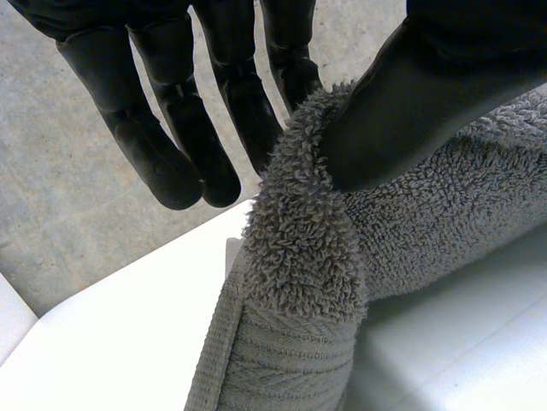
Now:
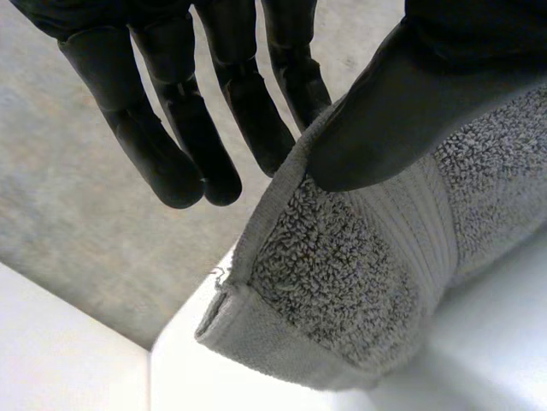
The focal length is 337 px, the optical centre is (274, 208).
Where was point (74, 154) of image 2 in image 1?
[40, 75]
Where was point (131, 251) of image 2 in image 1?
[63, 201]
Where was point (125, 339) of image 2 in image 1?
[15, 294]
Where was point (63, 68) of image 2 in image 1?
out of view
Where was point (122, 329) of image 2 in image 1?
[19, 282]
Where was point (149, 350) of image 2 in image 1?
[38, 316]
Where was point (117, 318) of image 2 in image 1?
[18, 269]
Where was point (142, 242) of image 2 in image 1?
[78, 196]
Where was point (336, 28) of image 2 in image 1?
[368, 54]
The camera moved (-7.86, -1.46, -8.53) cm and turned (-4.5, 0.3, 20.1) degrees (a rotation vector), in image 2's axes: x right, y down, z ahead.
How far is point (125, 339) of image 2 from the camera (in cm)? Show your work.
Match in image 1: (15, 294)
Lens distortion: small
With the camera's turn undone = (15, 294) rotated by (4.5, -0.3, -20.1) degrees = (59, 349)
Disparity in x = 59 - 125 = -66 px
Pixels from centre = 59 - 274 = -215 px
Depth = (focal length * move right - pixels from centre * move ahead) / disparity = (337 * (-7.86) - (-215) * (-8.53)) / (-66) = (-2648.82 - 1833.95) / (-66) = -4482.77 / (-66) = 67.9 cm
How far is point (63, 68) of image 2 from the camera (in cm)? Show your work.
Match in image 1: out of view, so can't triangulate
Depth: about 59.5 cm
